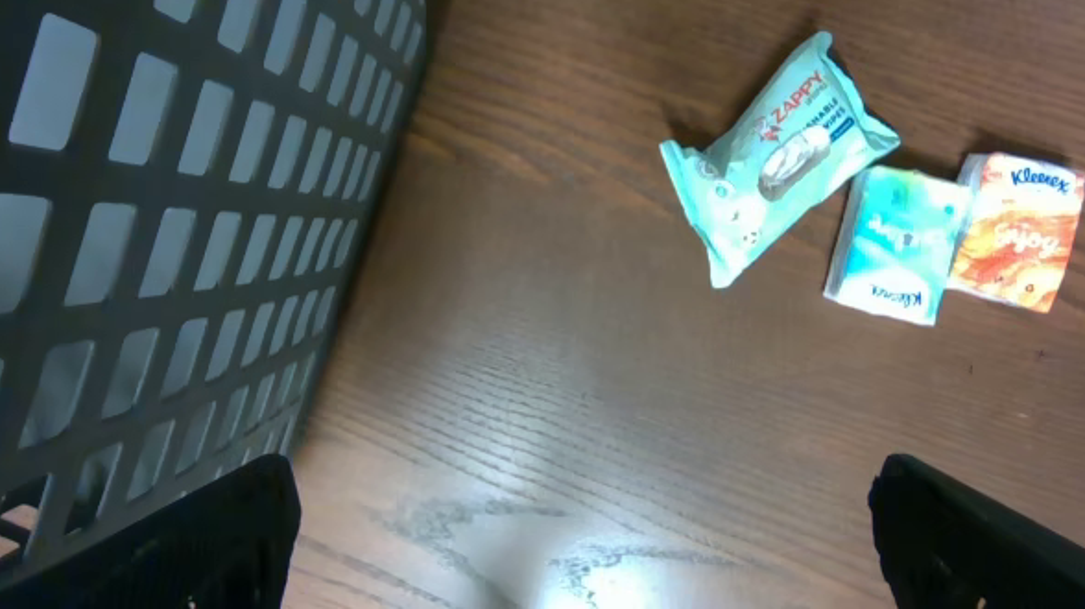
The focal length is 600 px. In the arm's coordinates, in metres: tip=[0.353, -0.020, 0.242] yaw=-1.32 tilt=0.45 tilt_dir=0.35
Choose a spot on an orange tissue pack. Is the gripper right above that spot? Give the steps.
Orange tissue pack: pixel (1026, 209)
Going straight down, the gripper lands at: (598, 333)
Error right in the image: about 0.214 m
Error up in the image: about 0.069 m
Image right, in the arm's axes = (cos(yaw), sin(yaw)) = (cos(-1.32), sin(-1.32)) = (0.248, -0.969)
Image up, in the arm's axes = (-sin(yaw), cos(yaw)) = (0.969, 0.248)
Move = error right * image right + error up * image up = 0.214 * (0.248, -0.969) + 0.069 * (0.969, 0.248) = (0.120, -0.190) m
Goal = tip + move = (0.353, -0.020) + (0.120, -0.190) = (0.473, -0.210) m
Distance to move = sqrt(0.120^2 + (-0.190)^2) = 0.225 m
Lined up (within 0.02 m)? 0.225 >= 0.02, so no
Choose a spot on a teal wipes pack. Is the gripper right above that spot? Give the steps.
Teal wipes pack: pixel (805, 139)
Going straight down, the gripper lands at: (598, 333)
Error right in the image: about 0.101 m
Error up in the image: about 0.102 m
Image right, in the arm's axes = (cos(yaw), sin(yaw)) = (cos(-1.32), sin(-1.32)) = (0.248, -0.969)
Image up, in the arm's axes = (-sin(yaw), cos(yaw)) = (0.969, 0.248)
Move = error right * image right + error up * image up = 0.101 * (0.248, -0.969) + 0.102 * (0.969, 0.248) = (0.124, -0.073) m
Goal = tip + move = (0.353, -0.020) + (0.124, -0.073) = (0.477, -0.093) m
Distance to move = sqrt(0.124^2 + (-0.073)^2) = 0.144 m
Lined up (within 0.02 m)? 0.144 >= 0.02, so no
